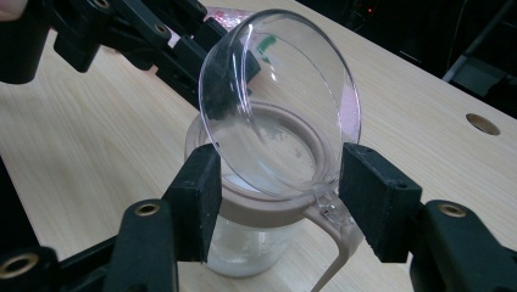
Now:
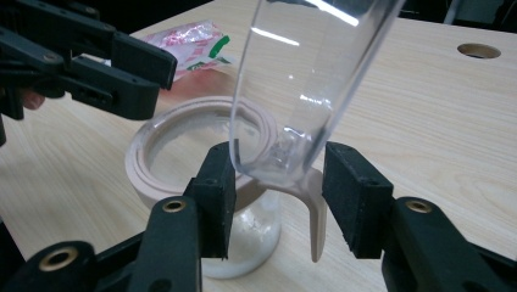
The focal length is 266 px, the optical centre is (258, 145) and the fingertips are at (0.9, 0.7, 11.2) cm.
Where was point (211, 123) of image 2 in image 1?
[268, 127]
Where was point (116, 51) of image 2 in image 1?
[201, 35]
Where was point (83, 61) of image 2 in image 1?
[188, 43]
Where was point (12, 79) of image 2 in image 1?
[119, 40]
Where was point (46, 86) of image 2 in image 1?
[143, 57]
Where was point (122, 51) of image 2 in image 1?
[207, 38]
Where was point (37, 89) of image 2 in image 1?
[132, 56]
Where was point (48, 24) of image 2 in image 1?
out of view
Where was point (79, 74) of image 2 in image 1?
[179, 55]
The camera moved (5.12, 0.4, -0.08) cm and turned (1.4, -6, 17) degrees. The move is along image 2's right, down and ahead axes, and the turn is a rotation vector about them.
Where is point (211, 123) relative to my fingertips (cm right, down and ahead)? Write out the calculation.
Match in image 1: (268, 127)
Lens distortion: small
Corrected for the turn = (268, 127) rotated by (-1.4, 6, -17) degrees = (291, 127)
Disparity in x = 291 − 211 = 80 px
Pixels from centre = 291 − 258 = 33 px
Depth = (focal length × move right − pixels from centre × move ahead) ÷ disparity = (266 × 5.12 − 33 × (-0.08)) ÷ 80 = (1361.92 − (-2.64)) ÷ 80 = 1364.56 ÷ 80 = 17.1 cm
Right of the camera = (x − centre x) × depth ÷ focal length = (211 − 258) × 17.1 ÷ 266 = -3.0 cm
Down from the camera = (y − centre y) × depth ÷ focal length = (123 − 145) × 17.1 ÷ 266 = -1.4 cm
Offset = (right, down, depth) − fingertips = (-3.0, -1.4, 17.1) − (0.9, 0.7, 11.2) = (-3.9, -2.1, 5.9) cm
If I closed now, would that point be between the fingertips? no
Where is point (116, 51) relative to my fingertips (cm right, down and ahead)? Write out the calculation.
Match in image 1: (201, 35)
Lens distortion: small
Corrected for the turn = (201, 35) rotated by (-1.4, 6, -17) degrees = (202, 61)
Disparity in x = 202 − 116 = 86 px
Pixels from centre = 202 − 258 = -56 px
Depth = (focal length × move right − pixels from centre × move ahead) ÷ disparity = (266 × 5.12 − (-56) × (-0.08)) ÷ 86 = (1361.92 − 4.48) ÷ 86 = 1357.44 ÷ 86 = 15.8 cm
Right of the camera = (x − centre x) × depth ÷ focal length = (116 − 258) × 15.8 ÷ 266 = -8.4 cm
Down from the camera = (y − centre y) × depth ÷ focal length = (51 − 145) × 15.8 ÷ 266 = -5.6 cm
Offset = (right, down, depth) − fingertips = (-8.4, -5.6, 15.8) − (0.9, 0.7, 11.2) = (-9.3, -6.3, 4.6) cm
If I closed now, would that point be between the fingertips? no
